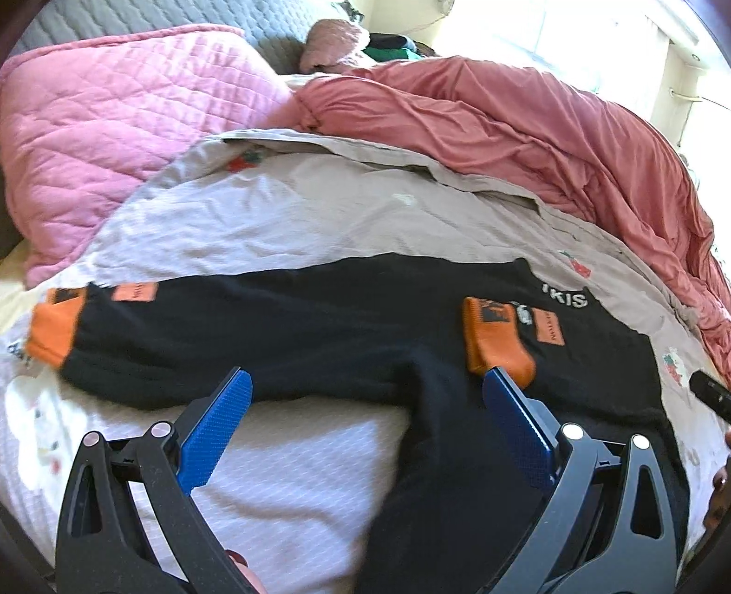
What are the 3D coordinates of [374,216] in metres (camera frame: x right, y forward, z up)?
(0.011, 0.346, 0.100)

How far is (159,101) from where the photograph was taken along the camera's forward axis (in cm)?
30.0

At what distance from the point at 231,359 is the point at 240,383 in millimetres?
85

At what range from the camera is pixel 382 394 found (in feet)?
0.585

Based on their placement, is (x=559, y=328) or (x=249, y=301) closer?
(x=249, y=301)

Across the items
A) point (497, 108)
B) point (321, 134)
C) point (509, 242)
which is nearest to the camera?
point (509, 242)

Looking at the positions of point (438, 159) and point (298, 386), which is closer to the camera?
point (298, 386)

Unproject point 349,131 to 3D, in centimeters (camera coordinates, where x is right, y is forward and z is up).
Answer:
(-3.4, 52.1, 34.3)

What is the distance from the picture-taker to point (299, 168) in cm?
38.2

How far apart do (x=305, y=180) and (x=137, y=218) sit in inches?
9.21

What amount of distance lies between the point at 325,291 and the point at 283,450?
0.442 feet

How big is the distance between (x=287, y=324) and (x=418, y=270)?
0.137 meters

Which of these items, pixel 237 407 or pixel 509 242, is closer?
pixel 237 407

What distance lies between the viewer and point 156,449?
0.054 m

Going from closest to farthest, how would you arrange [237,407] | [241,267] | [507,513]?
[237,407] → [507,513] → [241,267]

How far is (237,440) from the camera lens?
0.144 meters

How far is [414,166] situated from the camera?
1.497 ft

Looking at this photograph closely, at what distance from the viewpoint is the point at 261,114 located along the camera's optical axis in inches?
18.53

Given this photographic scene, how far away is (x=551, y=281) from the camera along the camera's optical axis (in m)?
0.340

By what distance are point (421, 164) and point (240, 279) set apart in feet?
1.208

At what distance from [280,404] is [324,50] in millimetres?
1092

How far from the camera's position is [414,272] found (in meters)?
0.273

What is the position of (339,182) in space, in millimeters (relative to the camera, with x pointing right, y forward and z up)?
(-38, 390, 166)
